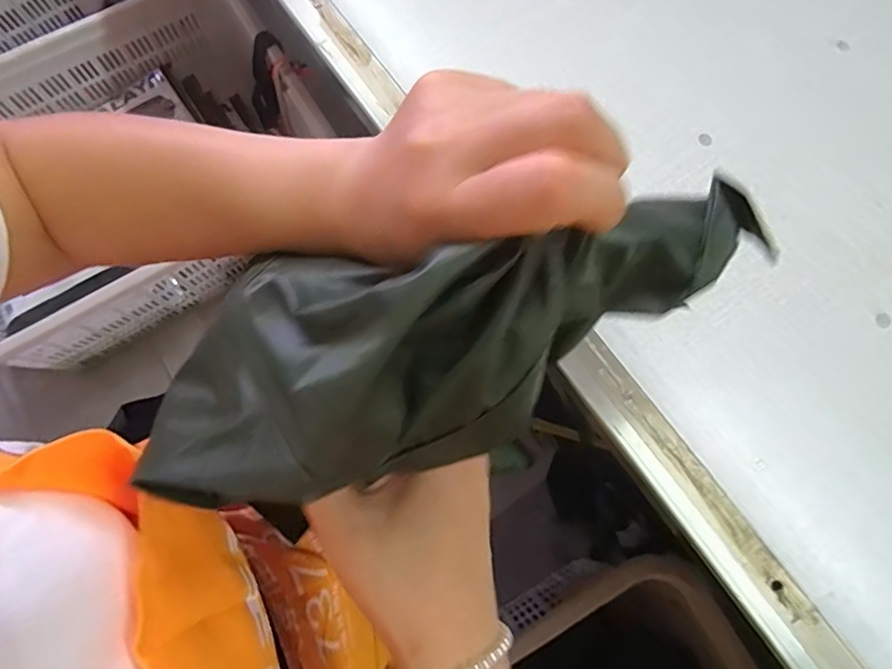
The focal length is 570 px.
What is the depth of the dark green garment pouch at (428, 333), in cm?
18.1
